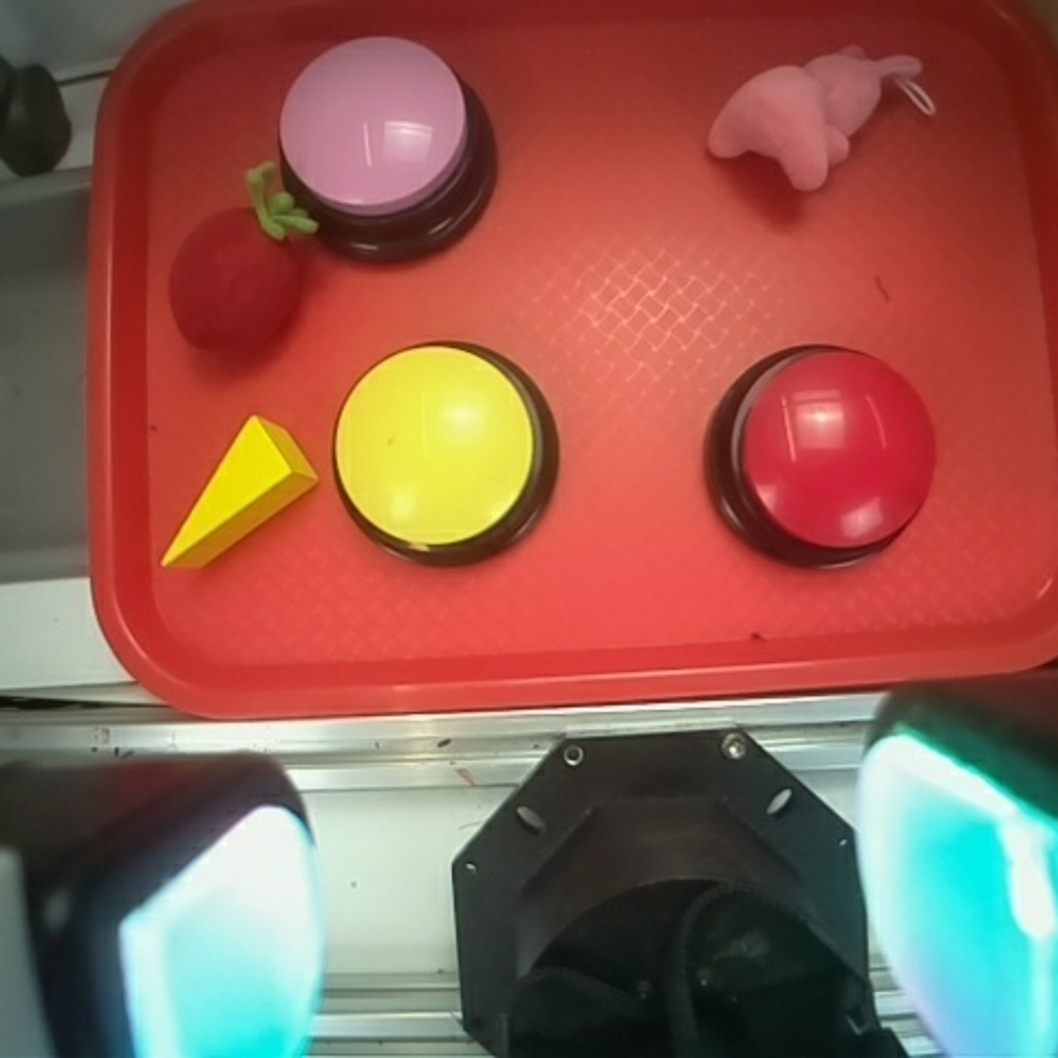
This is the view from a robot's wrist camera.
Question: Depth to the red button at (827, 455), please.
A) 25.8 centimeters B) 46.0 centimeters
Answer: A)

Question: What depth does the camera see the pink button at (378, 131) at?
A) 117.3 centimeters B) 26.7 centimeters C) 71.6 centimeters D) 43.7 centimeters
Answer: B)

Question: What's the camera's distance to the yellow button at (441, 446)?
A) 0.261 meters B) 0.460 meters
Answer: A)

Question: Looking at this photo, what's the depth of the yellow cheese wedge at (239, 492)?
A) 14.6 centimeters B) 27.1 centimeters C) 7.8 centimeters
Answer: B)

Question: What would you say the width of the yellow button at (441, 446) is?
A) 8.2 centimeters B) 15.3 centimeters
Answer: A)

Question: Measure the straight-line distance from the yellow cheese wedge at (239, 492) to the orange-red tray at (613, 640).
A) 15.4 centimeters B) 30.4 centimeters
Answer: A)

